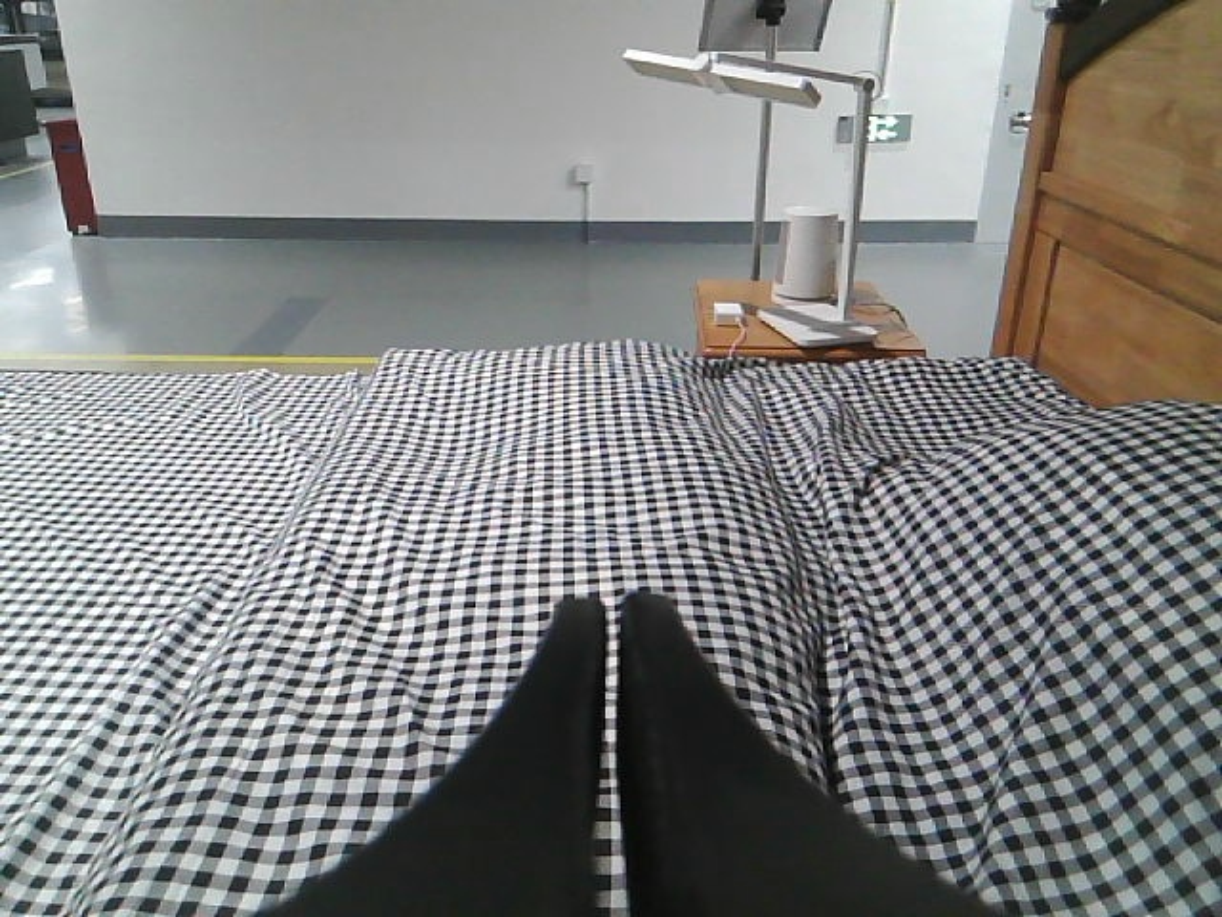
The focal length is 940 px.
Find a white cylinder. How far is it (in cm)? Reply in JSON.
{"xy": [808, 253], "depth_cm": 190.2}
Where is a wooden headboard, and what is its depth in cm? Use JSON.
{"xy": [1125, 230], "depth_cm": 117.7}
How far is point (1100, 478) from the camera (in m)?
0.804
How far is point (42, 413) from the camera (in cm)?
140.6
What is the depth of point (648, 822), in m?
0.078
